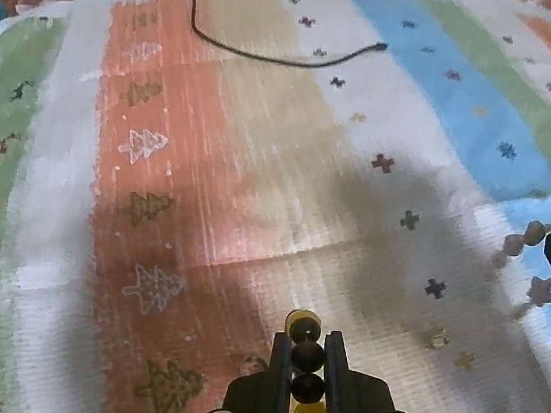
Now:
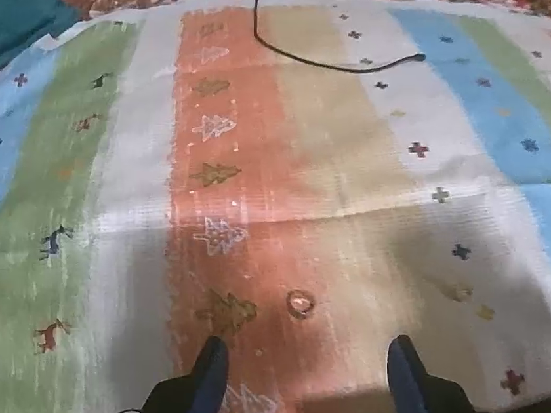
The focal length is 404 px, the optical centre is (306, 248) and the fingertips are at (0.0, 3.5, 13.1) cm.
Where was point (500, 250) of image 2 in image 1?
[480, 284]
